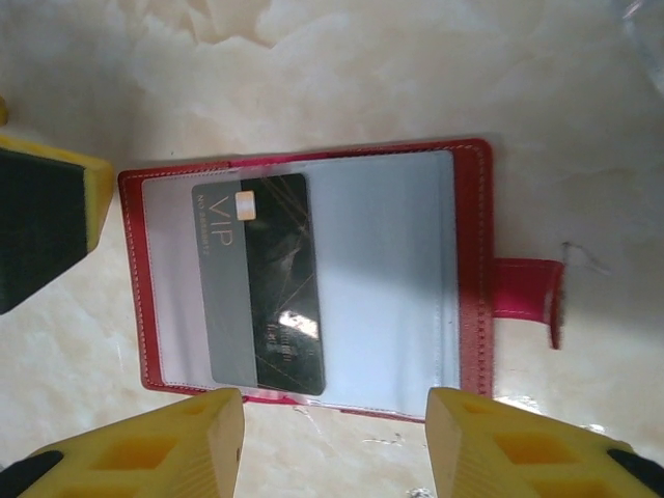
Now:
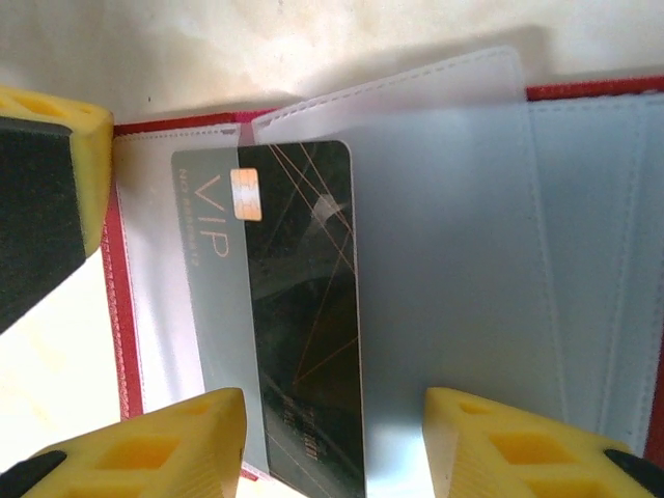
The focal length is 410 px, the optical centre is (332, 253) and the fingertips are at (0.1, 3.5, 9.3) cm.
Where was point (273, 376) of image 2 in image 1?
[261, 313]
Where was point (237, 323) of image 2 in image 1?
[234, 287]
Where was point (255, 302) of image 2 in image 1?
[250, 269]
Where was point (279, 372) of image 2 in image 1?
[266, 310]
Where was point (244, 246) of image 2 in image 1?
[243, 236]
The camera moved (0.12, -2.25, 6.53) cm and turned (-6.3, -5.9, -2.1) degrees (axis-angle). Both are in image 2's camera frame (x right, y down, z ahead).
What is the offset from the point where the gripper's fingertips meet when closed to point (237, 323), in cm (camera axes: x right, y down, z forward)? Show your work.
Match in image 1: (234, 287)
Lens distortion: small
Without the rotation = (234, 287) rotated by (6.3, 5.9, 2.1) degrees = (278, 239)
Disparity in y = 239 - 323 = -84 px
Pixels from centre = 239 - 253 = -14 px
Depth = (focal length * move down - pixels from centre * move ahead) / disparity = (410 * (-2.25) - (-14) * 6.53) / (-84) = (-922.5 - (-91.42)) / (-84) = -831.08 / (-84) = 9.9 cm
Right of the camera = (x - centre x) * depth / focal length = (237 - 332) * 9.9 / 410 = -2.3 cm
Down from the camera = (y - centre y) * depth / focal length = (323 - 253) * 9.9 / 410 = 1.7 cm
From the fingertips = (right, down, depth) - fingertips = (-2.3, 1.7, 9.9) - (0.1, 3.5, 9.3) = (-2.4, -1.8, 0.6) cm
If I closed now, would that point be between the fingertips? maybe
